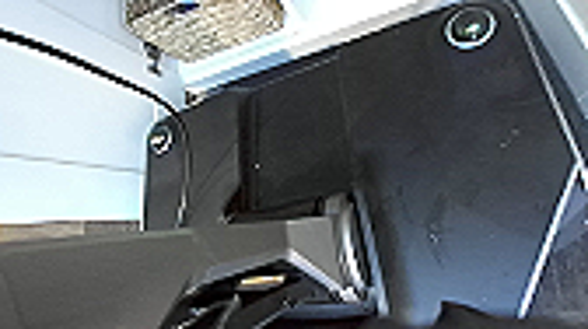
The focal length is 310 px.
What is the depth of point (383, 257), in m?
0.376
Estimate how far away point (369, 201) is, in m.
0.399
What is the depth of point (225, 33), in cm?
72.0
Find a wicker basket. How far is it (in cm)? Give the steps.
Pixel: (190, 29)
Edges: (131, 31), (278, 31)
Apparent size = 278 - 131 = 147 px
Real size ≈ 33.2 cm
Depth = focal length * real size / apparent size = 310 * 33.2 / 147 = 70.0 cm
